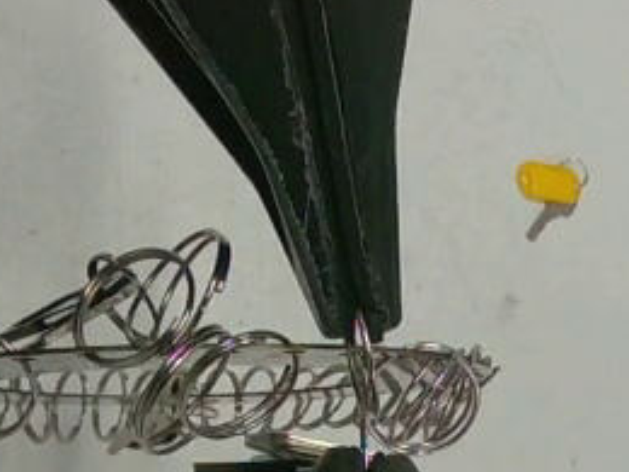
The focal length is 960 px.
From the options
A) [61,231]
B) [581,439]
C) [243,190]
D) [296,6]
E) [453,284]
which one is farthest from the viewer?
[581,439]

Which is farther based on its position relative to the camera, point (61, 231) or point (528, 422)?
point (528, 422)

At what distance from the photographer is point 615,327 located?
22.94 inches

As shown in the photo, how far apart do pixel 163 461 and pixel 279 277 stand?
0.10 m

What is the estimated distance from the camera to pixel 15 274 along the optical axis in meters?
0.38

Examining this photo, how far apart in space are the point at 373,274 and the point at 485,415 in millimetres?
382

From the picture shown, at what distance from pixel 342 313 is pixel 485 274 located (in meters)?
0.39

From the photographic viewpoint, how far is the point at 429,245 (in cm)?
50.6

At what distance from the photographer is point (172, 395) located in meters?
0.16

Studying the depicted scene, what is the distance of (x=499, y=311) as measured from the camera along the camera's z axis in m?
0.53

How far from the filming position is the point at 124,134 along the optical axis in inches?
16.45

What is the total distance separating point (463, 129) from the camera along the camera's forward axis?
537 mm

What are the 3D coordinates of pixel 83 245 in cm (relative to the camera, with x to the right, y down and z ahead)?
(-9.3, 0.5, 39.7)

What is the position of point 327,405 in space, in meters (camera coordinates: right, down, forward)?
(0.002, 0.028, 0.153)

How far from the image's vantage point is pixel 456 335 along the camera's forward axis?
0.51 meters

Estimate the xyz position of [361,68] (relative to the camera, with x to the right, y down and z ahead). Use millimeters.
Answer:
(6, -21, 127)

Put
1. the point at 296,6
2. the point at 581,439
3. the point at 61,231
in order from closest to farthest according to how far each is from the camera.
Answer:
the point at 296,6 < the point at 61,231 < the point at 581,439

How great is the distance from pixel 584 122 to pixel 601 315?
12.2 cm

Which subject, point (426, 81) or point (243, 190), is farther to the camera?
point (426, 81)

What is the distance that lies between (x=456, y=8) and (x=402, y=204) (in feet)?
0.41

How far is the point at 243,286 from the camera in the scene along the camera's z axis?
1.428 feet

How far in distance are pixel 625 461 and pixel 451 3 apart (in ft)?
0.95

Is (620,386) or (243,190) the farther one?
(620,386)
